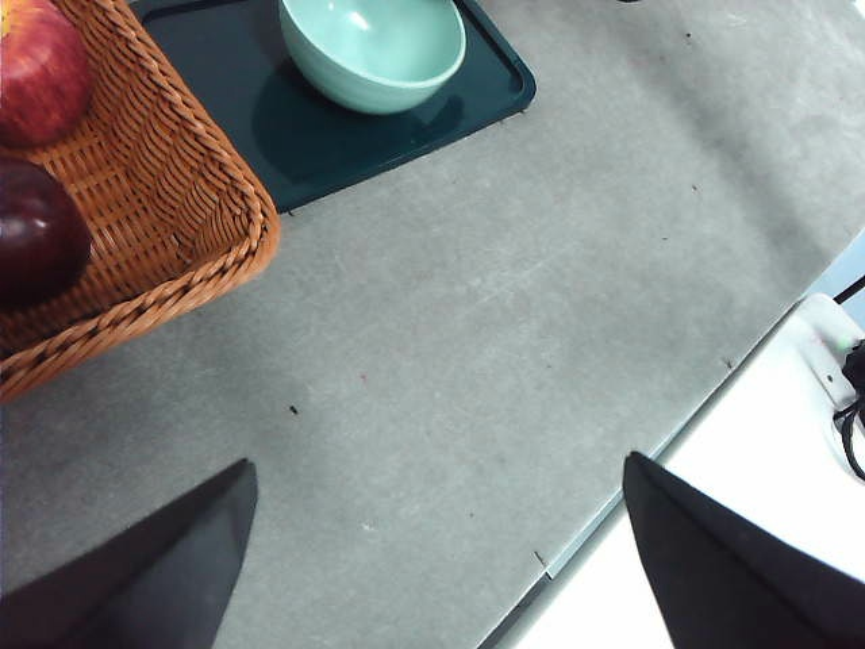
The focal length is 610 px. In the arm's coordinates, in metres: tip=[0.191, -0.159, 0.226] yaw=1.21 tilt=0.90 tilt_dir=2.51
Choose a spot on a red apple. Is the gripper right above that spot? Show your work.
Red apple: pixel (43, 229)
Going straight down, the gripper lands at: (309, 586)
Offset right in the image: about -0.131 m
Offset up in the image: about 0.125 m
Image right, in the arm's axes = (cos(yaw), sin(yaw)) = (cos(1.21), sin(1.21)) = (0.353, 0.936)
Image up, in the arm's axes = (-sin(yaw), cos(yaw)) = (-0.936, 0.353)
Move = offset right * image right + offset up * image up = -0.131 * (0.353, 0.936) + 0.125 * (-0.936, 0.353) = (-0.163, -0.078) m
Target = tip + move = (0.191, -0.159) + (-0.163, -0.078) = (0.028, -0.237) m
Length of the move = sqrt((-0.163)^2 + (-0.078)^2) = 0.181 m
Lined up (within 0.02 m)? 0.181 >= 0.02, so no
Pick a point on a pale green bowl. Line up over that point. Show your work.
Pale green bowl: pixel (376, 54)
Going straight down, the gripper lands at: (309, 586)
Offset right in the image: about 0.009 m
Offset up in the image: about 0.347 m
Image right, in the arm's axes = (cos(yaw), sin(yaw)) = (cos(1.21), sin(1.21)) = (0.353, 0.936)
Image up, in the arm's axes = (-sin(yaw), cos(yaw)) = (-0.936, 0.353)
Move = offset right * image right + offset up * image up = 0.009 * (0.353, 0.936) + 0.347 * (-0.936, 0.353) = (-0.322, 0.131) m
Target = tip + move = (0.191, -0.159) + (-0.322, 0.131) = (-0.131, -0.028) m
Length of the move = sqrt((-0.322)^2 + 0.131^2) = 0.348 m
Lined up before moving (within 0.02 m)? 0.348 >= 0.02, so no
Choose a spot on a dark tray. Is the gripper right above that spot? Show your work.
Dark tray: pixel (307, 148)
Going straight down, the gripper lands at: (309, 586)
Offset right in the image: about -0.029 m
Offset up in the image: about 0.256 m
Image right, in the arm's axes = (cos(yaw), sin(yaw)) = (cos(1.21), sin(1.21)) = (0.353, 0.936)
Image up, in the arm's axes = (-sin(yaw), cos(yaw)) = (-0.936, 0.353)
Move = offset right * image right + offset up * image up = -0.029 * (0.353, 0.936) + 0.256 * (-0.936, 0.353) = (-0.250, 0.063) m
Target = tip + move = (0.191, -0.159) + (-0.250, 0.063) = (-0.059, -0.096) m
Length of the move = sqrt((-0.250)^2 + 0.063^2) = 0.258 m
Lined up (within 0.02 m)? 0.258 >= 0.02, so no
